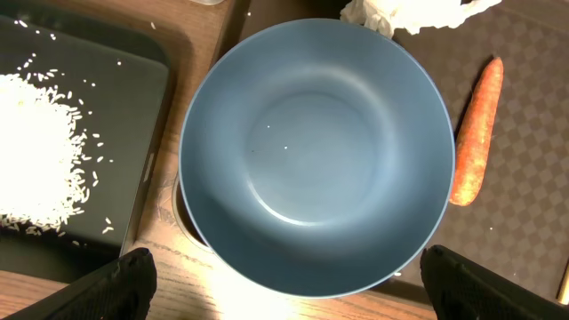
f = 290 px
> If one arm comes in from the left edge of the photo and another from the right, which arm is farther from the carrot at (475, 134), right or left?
left
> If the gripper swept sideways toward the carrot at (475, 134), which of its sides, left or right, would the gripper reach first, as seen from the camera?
left
